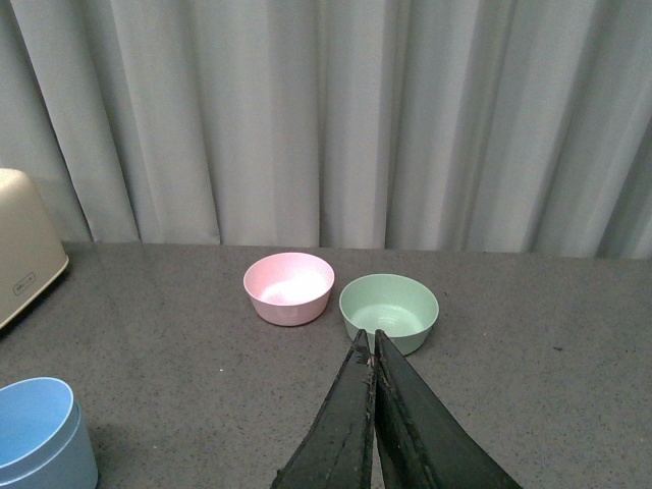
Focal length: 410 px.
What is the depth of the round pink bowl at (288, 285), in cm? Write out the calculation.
Real size: about 11.4 cm
Edge pixels: (246, 289), (330, 289)
Size in pixels = 330 - 246 = 84 px
Depth = focal length * real size / size in pixels = 410 * 11.4 / 84 = 55.6 cm
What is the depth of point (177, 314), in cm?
54.6
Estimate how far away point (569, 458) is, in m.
0.37
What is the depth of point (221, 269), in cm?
63.7
